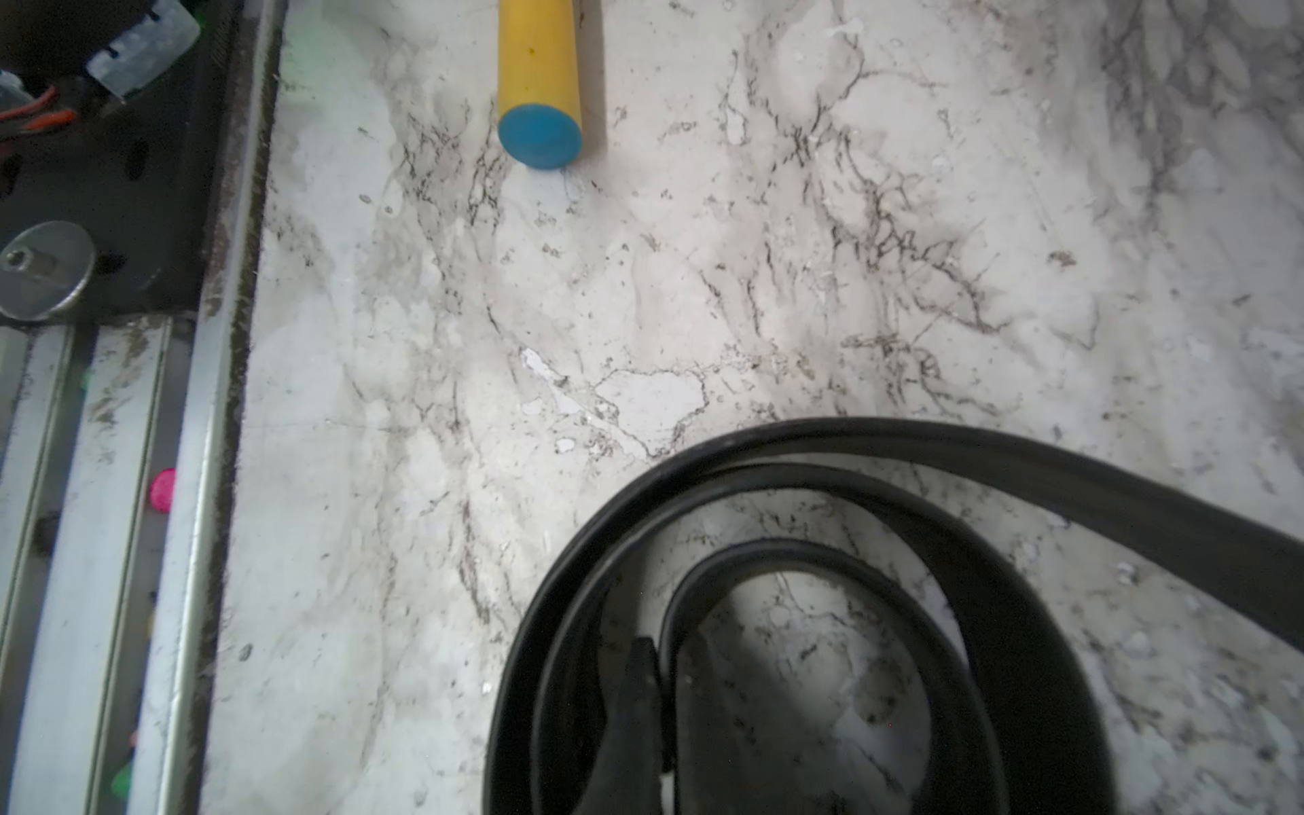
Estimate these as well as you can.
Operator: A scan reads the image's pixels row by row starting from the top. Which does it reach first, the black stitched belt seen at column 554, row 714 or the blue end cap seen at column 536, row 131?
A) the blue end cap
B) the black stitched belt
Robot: A
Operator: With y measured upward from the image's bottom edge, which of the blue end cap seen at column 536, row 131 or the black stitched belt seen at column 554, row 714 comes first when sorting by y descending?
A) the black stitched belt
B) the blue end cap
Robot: B
